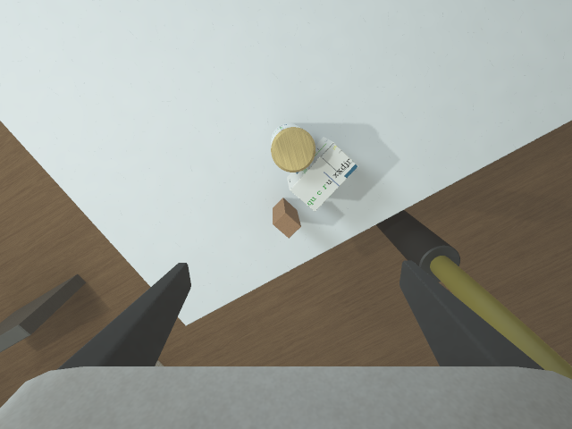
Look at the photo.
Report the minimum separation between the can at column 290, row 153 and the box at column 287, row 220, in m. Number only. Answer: 0.075
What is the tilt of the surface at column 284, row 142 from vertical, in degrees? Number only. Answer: 90
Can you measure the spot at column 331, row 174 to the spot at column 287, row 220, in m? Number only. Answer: 0.106
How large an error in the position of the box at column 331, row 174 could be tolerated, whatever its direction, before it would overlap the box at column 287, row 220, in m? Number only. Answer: 0.034
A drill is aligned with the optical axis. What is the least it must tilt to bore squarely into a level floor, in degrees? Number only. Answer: 20
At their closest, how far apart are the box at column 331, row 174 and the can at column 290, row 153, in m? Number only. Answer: 0.009
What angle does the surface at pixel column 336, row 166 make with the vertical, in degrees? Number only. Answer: 90
